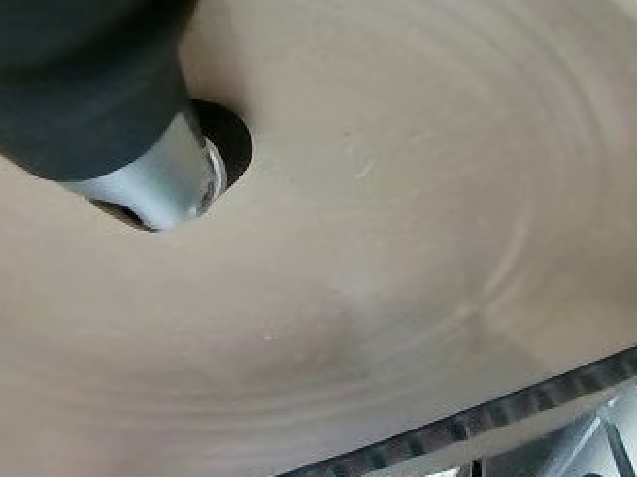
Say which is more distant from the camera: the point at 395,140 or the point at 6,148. The point at 395,140
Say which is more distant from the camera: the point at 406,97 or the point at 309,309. The point at 309,309
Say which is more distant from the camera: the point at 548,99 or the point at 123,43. The point at 548,99
